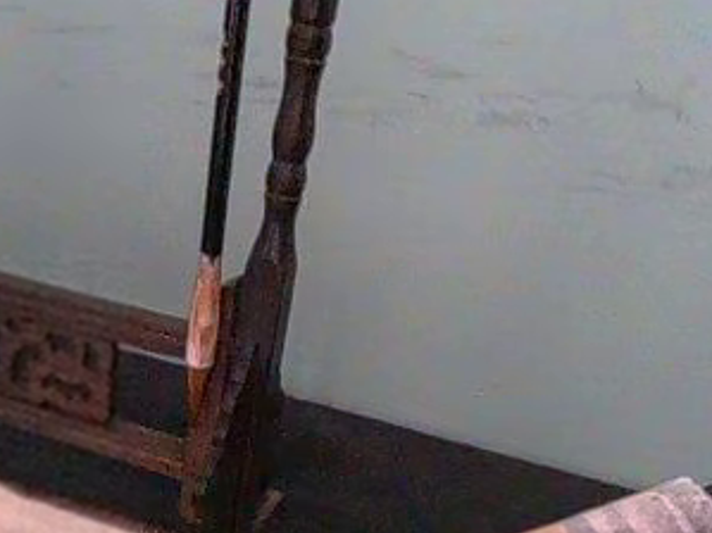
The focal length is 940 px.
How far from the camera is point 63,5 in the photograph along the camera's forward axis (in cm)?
48.6

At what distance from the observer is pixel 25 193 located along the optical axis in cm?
52.5

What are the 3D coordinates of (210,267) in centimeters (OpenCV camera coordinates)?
(-4.5, 0.1, 29.1)

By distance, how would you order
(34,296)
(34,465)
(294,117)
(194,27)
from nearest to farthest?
1. (294,117)
2. (34,296)
3. (34,465)
4. (194,27)

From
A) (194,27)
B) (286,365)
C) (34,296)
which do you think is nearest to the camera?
(34,296)

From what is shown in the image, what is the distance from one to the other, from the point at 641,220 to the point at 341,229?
0.142 metres

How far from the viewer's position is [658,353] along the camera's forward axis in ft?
1.486

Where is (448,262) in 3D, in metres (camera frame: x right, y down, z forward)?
(0.045, -0.001, 0.468)

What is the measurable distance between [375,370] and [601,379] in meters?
0.114

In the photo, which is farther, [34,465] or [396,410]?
[396,410]

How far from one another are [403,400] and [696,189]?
0.575ft

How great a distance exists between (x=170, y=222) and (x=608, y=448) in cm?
25.6

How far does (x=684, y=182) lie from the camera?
429mm

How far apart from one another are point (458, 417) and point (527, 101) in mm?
163

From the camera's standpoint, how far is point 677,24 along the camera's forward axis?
412mm

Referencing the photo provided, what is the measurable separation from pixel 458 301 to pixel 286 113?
21.4 cm

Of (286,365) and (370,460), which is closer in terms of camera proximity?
(370,460)

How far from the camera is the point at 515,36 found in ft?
1.416

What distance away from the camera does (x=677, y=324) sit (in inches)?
17.61

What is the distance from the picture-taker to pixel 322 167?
47.3 centimetres

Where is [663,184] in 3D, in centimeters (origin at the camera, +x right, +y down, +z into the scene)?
(13.5, -3.5, 43.2)

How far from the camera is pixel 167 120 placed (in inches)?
19.22

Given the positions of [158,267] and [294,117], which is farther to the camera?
[158,267]
